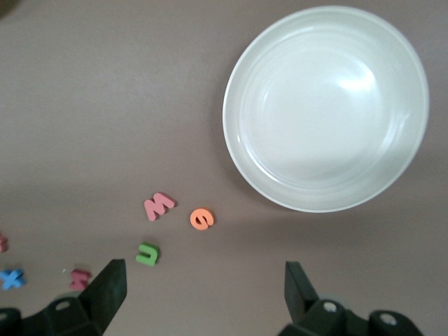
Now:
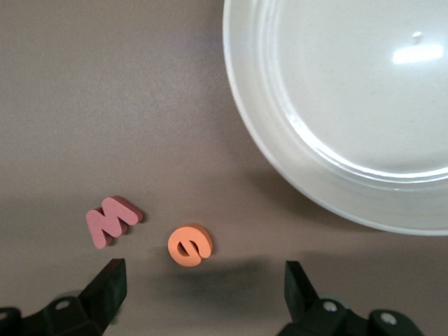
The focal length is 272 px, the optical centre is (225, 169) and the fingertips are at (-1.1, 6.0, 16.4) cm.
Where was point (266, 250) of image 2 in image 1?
[242, 221]
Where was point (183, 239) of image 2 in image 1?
[198, 215]
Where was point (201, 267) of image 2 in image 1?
[208, 230]
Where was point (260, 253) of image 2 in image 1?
[238, 222]
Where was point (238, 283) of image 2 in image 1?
[227, 238]
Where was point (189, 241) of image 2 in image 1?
[202, 216]
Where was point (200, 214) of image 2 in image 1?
[207, 201]
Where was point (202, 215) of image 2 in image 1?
[208, 202]
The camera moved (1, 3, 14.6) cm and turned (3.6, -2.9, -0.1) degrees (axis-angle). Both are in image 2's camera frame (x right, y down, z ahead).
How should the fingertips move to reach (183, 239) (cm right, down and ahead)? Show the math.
Match in image 1: (198, 215)
Lens distortion: small
Corrected for the turn = (198, 215) rotated by (-3.6, 2.9, 0.1) degrees = (211, 233)
Shift in x = 211 - 183 = 28 px
Pixels from centre = 211 - 225 = -14 px
Depth = (focal length · move right - pixels from centre · move ahead) / shift = (272 · 1 - (-14) · 14.6) / 28 = (272 - (-204.4)) / 28 = 476.4 / 28 = 17.0 cm
Right of the camera = (x - centre x) · depth / focal length = (183 - 225) · 17.0 / 272 = -2.6 cm
Down from the camera = (y - centre y) · depth / focal length = (239 - 169) · 17.0 / 272 = 4.4 cm
Offset = (right, down, depth) - fingertips = (-2.6, 4.4, 17.0) - (-1.1, 6.0, 16.4) = (-1.5, -1.6, 0.6) cm
Between the fingers? maybe
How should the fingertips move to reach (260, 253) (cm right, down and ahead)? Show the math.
Match in image 1: (238, 222)
Lens distortion: small
Corrected for the turn = (238, 222) rotated by (-3.6, 2.9, 0.1) degrees = (252, 240)
Shift in y = 240 - 253 = -13 px
Pixels from centre = 240 - 169 = 71 px
Depth = (focal length · move down - pixels from centre · move ahead) / shift = (272 · 3 - 71 · 14.6) / (-13) = (816 - 1036.6) / (-13) = -220.6 / (-13) = 17.0 cm
Right of the camera = (x - centre x) · depth / focal length = (260 - 225) · 17.0 / 272 = 2.2 cm
Down from the camera = (y - centre y) · depth / focal length = (253 - 169) · 17.0 / 272 = 5.2 cm
Offset = (right, down, depth) - fingertips = (2.2, 5.2, 17.0) - (-1.1, 6.0, 16.4) = (3.3, -0.8, 0.6) cm
Between the fingers? maybe
